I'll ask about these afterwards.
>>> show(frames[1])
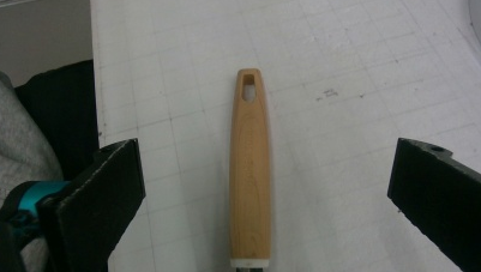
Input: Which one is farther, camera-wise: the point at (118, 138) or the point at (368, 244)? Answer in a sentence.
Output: The point at (118, 138) is the farther one.
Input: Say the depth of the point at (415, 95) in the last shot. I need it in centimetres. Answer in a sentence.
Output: The camera is 17.7 cm from the point at (415, 95) in the last shot.
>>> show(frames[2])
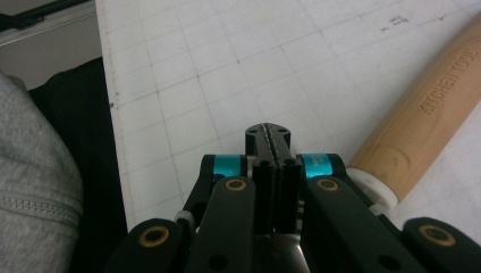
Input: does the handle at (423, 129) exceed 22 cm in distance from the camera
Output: No.
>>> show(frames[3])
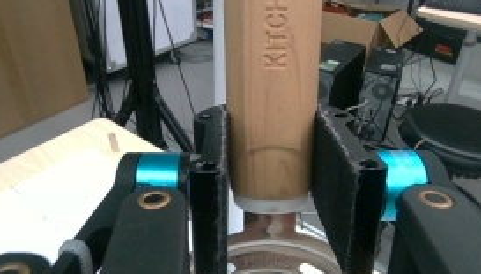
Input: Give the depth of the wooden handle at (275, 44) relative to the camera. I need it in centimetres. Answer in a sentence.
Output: That's 9.2 cm.
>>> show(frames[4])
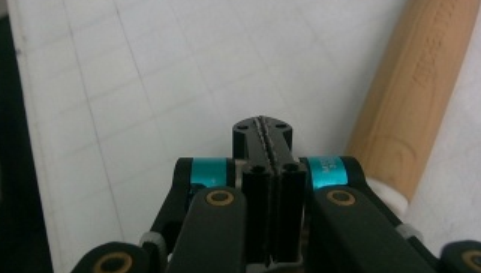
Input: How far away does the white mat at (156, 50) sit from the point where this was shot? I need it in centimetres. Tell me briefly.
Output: 13.8 cm or so.
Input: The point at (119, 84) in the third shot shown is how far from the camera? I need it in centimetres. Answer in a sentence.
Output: The depth is 222.3 cm.
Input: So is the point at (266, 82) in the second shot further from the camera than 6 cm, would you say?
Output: Yes.
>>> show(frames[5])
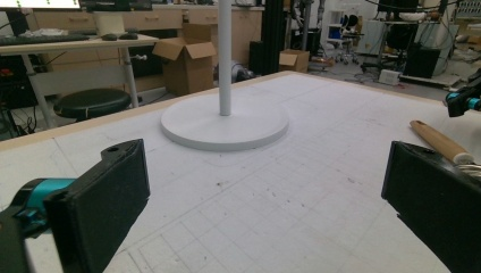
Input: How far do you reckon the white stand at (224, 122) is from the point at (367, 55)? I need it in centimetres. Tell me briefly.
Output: Best guess: 399.4 cm.
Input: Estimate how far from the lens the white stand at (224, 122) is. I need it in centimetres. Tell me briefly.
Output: Roughly 38.7 cm.
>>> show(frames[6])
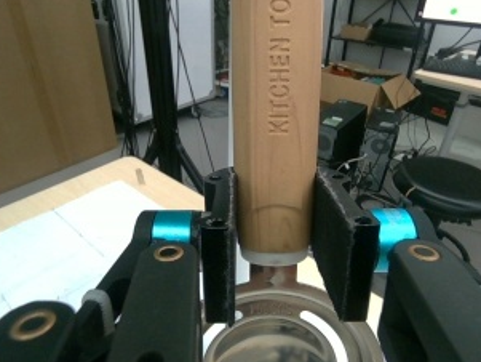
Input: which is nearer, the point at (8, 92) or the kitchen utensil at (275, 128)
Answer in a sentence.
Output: The kitchen utensil at (275, 128) is nearer the lens.
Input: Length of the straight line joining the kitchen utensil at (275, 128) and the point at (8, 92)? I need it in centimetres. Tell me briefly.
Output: Roughly 189.7 cm in a straight line.
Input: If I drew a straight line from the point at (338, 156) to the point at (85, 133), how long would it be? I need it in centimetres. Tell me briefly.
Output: Just about 139.1 cm.
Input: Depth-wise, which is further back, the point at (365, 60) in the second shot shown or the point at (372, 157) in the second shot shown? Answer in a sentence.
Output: The farther one is the point at (365, 60) in the second shot shown.
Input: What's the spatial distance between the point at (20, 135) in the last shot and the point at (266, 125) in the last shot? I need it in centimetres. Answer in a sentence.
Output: That's roughly 195.6 cm.
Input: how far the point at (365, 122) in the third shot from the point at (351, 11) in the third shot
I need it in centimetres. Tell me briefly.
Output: ~117.2 cm
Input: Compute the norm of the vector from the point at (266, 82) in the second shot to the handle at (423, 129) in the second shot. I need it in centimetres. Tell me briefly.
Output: 7.1 cm
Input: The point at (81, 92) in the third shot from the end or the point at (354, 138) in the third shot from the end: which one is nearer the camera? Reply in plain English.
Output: Looks like the point at (354, 138) in the third shot from the end.
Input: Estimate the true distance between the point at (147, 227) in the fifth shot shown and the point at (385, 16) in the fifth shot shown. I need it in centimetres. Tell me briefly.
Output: Somewhere around 398.2 cm.
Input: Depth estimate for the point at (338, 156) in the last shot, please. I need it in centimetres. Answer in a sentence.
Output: I'd say 169.4 cm.
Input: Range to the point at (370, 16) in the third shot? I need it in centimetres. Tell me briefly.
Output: Depth: 246.0 cm.
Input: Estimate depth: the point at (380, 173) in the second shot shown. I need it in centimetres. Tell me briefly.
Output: 9.5 cm or so.
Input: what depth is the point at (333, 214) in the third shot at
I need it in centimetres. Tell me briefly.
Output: Close to 8.8 cm.
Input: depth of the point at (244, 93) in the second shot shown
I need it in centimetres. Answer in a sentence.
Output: It's 12.6 cm away.
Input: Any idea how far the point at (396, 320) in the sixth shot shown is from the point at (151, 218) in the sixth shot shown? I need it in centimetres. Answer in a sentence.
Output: That's roughly 5.8 cm.
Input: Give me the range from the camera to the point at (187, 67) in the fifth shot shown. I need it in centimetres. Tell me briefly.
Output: Around 216.9 cm.
